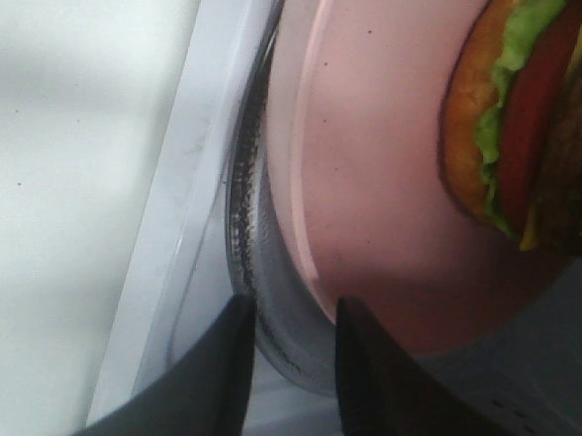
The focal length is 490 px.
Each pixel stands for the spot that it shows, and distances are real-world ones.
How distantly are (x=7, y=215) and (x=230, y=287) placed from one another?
7.7cm

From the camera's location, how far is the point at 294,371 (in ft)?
0.644

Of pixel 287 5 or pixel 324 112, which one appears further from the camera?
pixel 324 112

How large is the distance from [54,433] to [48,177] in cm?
11.2

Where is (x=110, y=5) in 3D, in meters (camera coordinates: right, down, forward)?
(-0.058, -0.068, 0.159)

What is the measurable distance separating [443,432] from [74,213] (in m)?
0.152

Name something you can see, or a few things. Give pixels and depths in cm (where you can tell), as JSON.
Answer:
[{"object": "glass turntable", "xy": [246, 222]}, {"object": "round pink plate", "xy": [380, 183], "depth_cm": 17.5}, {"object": "burger", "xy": [524, 134], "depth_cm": 14.8}]

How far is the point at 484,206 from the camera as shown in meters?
0.177

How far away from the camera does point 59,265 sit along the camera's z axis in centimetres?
18.4

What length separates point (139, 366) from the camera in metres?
0.165

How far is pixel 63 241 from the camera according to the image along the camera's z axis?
181 mm

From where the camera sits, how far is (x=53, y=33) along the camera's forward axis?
0.505 ft

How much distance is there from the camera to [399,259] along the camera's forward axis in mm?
197

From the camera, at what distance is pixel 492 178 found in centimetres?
16.5

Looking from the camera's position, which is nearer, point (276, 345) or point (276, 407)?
point (276, 345)

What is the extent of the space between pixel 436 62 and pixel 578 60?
1.69 inches

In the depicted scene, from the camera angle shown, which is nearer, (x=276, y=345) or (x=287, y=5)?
(x=287, y=5)

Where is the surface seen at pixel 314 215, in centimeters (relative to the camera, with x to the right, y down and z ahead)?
(0.8, -0.1, 16.0)
